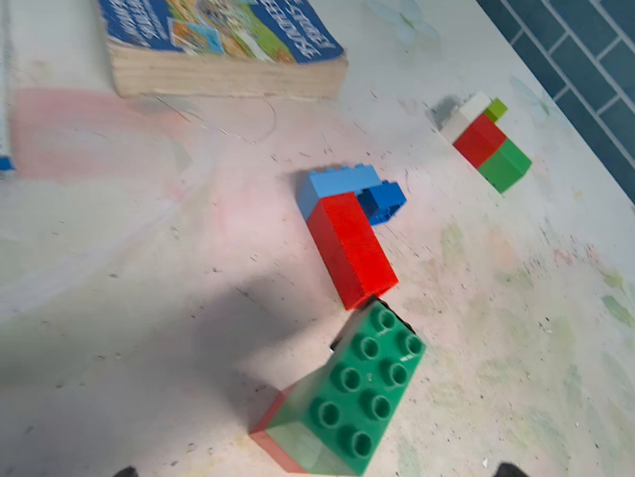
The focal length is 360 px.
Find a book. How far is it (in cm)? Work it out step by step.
Position in the image: (205, 31)
Opposite edges: (102, 22), (324, 25)
Size in pixels = sqrt((324 - 102)**2 + (25 - 22)**2) = 222 px
Actual size ~ 19.3 cm
Distance = focal length * actual size / size in pixels = 360 * 19.3 / 222 = 31.3 cm
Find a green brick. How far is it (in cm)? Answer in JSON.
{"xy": [507, 165], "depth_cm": 38.4}
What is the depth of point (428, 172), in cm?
37.3
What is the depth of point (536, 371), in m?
0.32
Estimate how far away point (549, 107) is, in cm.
55.0
